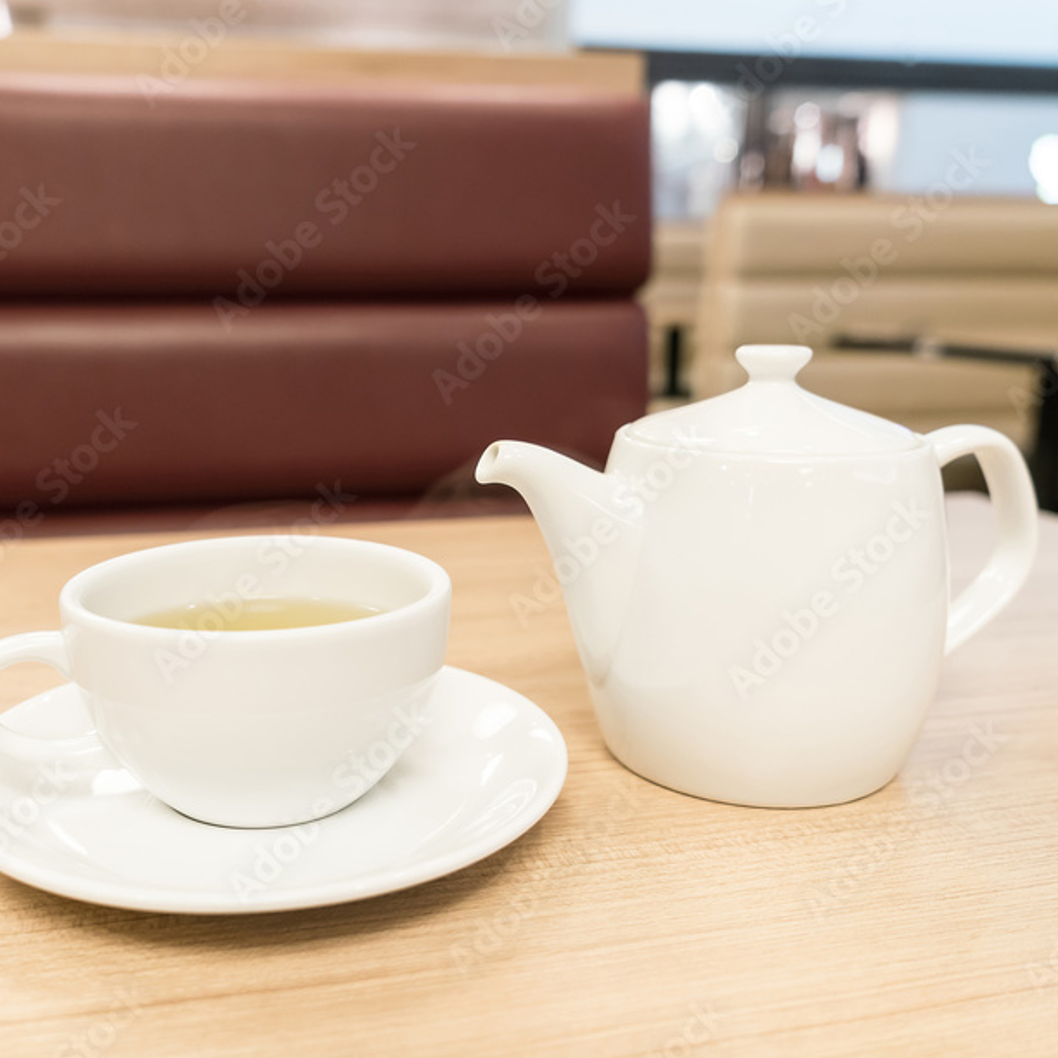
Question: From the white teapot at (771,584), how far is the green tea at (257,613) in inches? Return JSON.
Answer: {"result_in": 5.6}

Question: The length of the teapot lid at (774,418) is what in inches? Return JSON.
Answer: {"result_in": 3.1}

